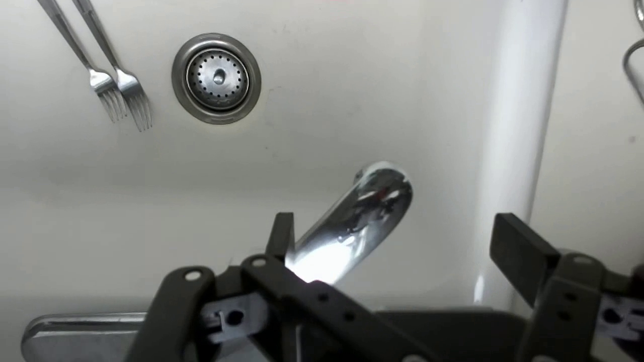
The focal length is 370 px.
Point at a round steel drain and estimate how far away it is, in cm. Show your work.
Pixel: (215, 69)
Edges: (216, 33), (216, 123)
Size in pixels = 123 - 33 = 90 px
Physical size ~ 11.4 cm
Distance from the camera = focal length * physical size / size in pixels = 370 * 11.4 / 90 = 46.9 cm
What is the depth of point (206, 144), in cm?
50.1
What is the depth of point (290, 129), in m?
0.504
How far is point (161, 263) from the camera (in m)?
0.525
